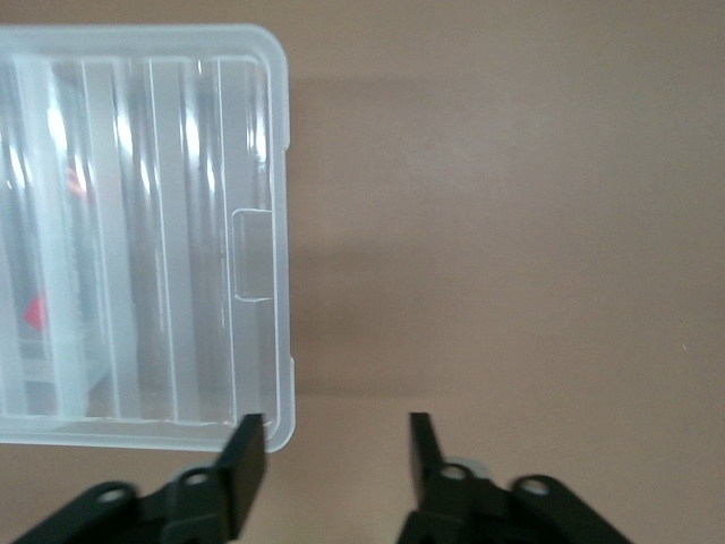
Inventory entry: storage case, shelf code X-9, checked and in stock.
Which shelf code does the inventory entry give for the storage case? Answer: The shelf code given for the storage case is X-9.
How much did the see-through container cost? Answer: The photo can't show what the container cost.
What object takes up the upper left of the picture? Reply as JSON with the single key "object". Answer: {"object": "clear plastic box"}
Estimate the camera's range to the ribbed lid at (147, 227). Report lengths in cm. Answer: Somewhere near 43.0 centimetres.
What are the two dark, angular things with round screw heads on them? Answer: Gripper fingers
